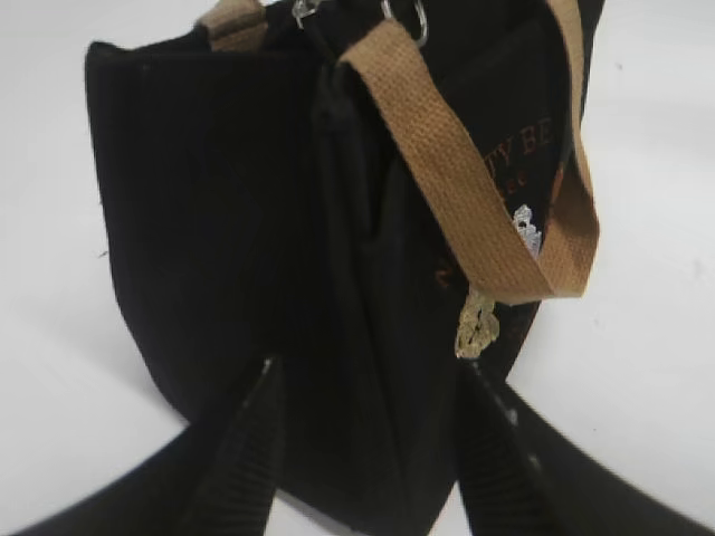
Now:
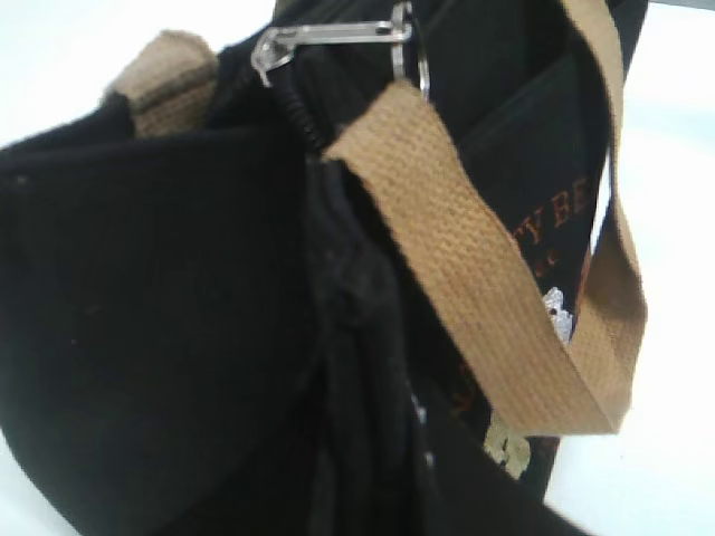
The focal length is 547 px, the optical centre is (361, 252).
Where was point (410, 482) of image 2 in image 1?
on the gripper
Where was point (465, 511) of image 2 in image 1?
on the gripper
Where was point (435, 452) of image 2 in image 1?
on the gripper
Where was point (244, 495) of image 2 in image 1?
on the gripper
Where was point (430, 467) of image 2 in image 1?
on the gripper
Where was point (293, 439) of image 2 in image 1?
on the gripper
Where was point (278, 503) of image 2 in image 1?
on the gripper
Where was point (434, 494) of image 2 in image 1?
on the gripper
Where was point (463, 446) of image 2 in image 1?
on the gripper
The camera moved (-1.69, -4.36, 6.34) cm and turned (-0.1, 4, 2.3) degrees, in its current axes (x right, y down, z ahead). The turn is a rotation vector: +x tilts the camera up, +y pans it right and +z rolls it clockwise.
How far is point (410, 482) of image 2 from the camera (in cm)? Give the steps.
In image 1: it moves with the camera, so can't triangulate
Estimated depth ≈ 7.4 cm
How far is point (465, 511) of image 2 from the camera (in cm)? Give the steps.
In image 1: it moves with the camera, so can't triangulate
Estimated depth ≈ 6.6 cm
